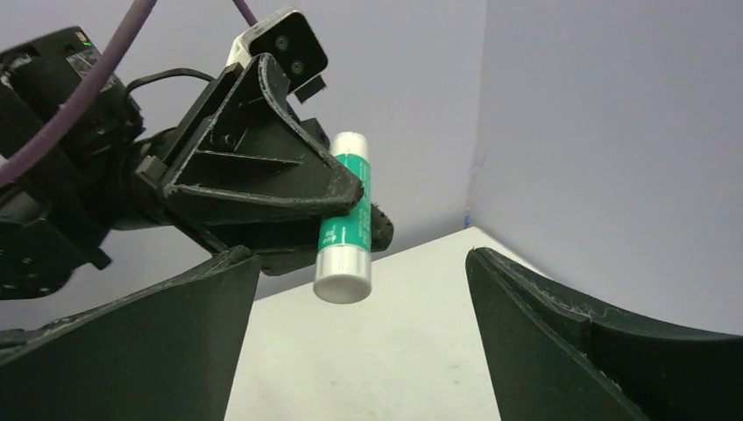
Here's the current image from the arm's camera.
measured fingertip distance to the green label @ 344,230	2.1 centimetres
